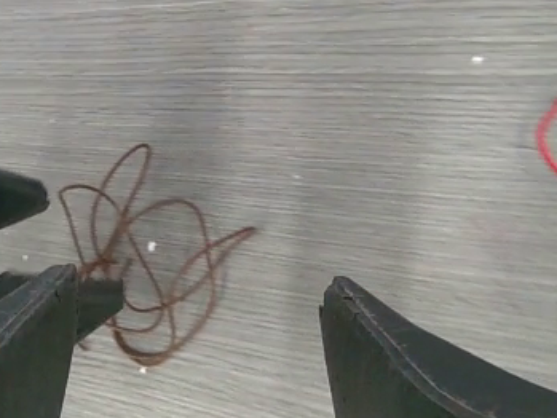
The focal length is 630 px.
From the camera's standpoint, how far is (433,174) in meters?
0.274

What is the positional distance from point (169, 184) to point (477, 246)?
0.146m

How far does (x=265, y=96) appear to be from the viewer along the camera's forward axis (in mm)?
300

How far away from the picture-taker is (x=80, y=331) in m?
0.228

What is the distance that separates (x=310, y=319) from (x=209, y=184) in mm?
81

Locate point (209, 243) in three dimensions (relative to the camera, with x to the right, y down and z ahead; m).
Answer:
(-0.034, 0.017, 0.302)

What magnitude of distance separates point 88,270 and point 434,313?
17.3 centimetres

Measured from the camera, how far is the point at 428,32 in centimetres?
28.0

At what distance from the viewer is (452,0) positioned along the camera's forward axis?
10.96 inches

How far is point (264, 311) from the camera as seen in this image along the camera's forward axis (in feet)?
0.953

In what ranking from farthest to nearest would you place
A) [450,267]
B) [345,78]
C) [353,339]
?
[345,78] > [450,267] > [353,339]

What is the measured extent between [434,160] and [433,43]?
0.051 m

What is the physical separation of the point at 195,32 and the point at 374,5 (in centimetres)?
8.9

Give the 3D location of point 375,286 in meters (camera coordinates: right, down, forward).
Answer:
(0.041, 0.034, 0.277)

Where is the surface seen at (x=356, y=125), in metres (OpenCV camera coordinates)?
(0.034, -0.037, 0.286)

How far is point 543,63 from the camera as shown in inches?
10.45

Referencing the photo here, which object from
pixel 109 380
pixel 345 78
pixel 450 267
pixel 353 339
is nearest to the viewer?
pixel 353 339

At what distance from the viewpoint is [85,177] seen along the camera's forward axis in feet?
1.072

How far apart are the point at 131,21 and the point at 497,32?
0.180m

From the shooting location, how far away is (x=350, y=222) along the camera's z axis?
28.3cm

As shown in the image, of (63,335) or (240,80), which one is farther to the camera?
(240,80)

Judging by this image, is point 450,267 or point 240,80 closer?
point 450,267

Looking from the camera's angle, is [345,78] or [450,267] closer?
[450,267]
